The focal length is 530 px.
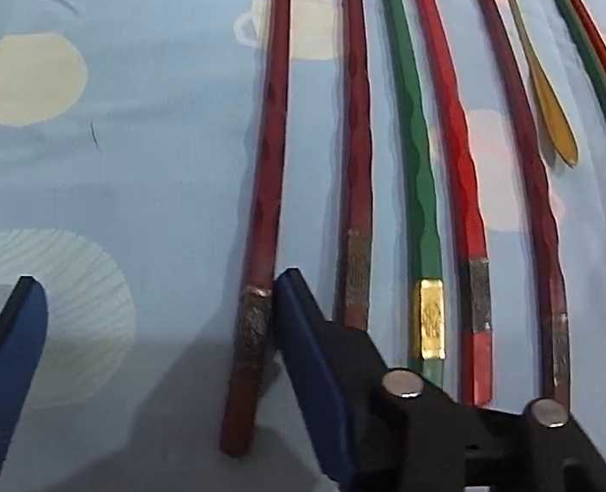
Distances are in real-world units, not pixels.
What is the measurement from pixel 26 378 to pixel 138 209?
54 mm

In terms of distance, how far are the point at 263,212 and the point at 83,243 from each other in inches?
1.84

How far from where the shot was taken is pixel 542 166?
16.2 centimetres

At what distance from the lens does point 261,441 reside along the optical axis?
0.396ft

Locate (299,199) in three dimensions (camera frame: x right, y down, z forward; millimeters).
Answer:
(-1, -12, 141)

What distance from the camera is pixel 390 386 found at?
8.5 cm

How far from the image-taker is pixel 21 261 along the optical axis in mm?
118

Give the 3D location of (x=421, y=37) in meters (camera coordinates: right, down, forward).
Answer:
(0.045, -0.070, 0.173)

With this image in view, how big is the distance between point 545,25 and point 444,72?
7.1cm

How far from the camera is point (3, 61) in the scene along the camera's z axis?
5.22 inches

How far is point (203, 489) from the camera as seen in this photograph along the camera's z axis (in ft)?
0.37

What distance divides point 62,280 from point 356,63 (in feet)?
0.35

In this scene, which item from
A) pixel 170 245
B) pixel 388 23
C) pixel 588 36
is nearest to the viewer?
pixel 170 245

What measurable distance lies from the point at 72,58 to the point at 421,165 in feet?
0.36

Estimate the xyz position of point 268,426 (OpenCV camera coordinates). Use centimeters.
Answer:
(-0.6, 4.3, 12.2)

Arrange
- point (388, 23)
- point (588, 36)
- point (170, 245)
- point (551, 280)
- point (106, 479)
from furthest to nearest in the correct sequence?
point (588, 36) > point (388, 23) > point (551, 280) > point (170, 245) > point (106, 479)

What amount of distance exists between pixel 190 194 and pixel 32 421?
0.07 metres

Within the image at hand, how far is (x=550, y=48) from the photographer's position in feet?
0.61

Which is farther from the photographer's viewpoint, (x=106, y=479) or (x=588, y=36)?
(x=588, y=36)

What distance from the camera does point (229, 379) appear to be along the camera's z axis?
0.403ft

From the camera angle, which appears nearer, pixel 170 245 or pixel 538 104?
pixel 170 245

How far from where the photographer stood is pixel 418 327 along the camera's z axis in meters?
0.14

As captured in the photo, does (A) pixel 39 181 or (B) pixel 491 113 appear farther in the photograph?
(B) pixel 491 113
